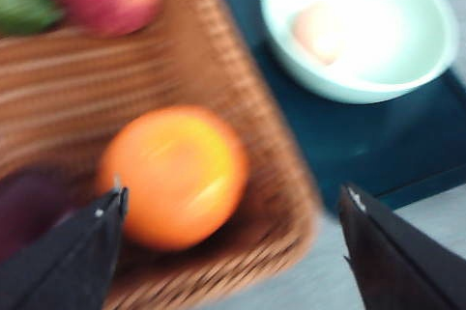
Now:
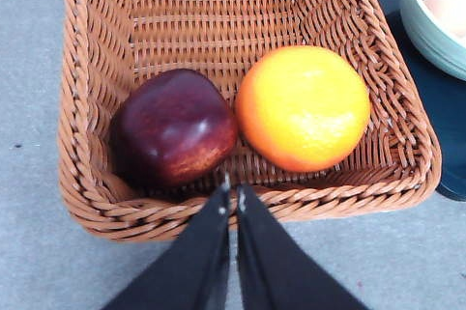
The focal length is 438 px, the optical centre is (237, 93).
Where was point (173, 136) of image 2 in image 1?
hidden
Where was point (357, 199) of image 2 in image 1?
[233, 275]
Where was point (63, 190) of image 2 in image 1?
out of view
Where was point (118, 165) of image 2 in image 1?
out of view
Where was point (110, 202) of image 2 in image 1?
out of view
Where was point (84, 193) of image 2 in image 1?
out of view
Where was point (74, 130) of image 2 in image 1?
out of view
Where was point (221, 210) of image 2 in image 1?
on the gripper
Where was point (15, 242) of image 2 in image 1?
out of view
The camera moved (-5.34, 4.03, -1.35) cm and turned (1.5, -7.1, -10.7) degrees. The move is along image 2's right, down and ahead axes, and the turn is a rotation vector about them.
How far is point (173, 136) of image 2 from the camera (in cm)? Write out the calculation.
In image 1: hidden, so can't triangulate
Depth ≈ 21.5 cm
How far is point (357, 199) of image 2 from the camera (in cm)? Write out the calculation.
In image 1: (233, 275)
Lens distortion: small
With the camera's turn undone = (233, 275) rotated by (-1.5, 7.1, 10.7) degrees = (252, 290)
Parallax in x = 252 - 357 = -105 px
Pixels from centre = 252 - 237 = 15 px
Depth = (focal length × move right - pixels from centre × move ahead) / parallax = (438 × (-5.34) - 15 × (-1.35)) / (-105) = (-2338.92 - (-20.25)) / (-105) = -2318.67 / (-105) = 22.1 cm
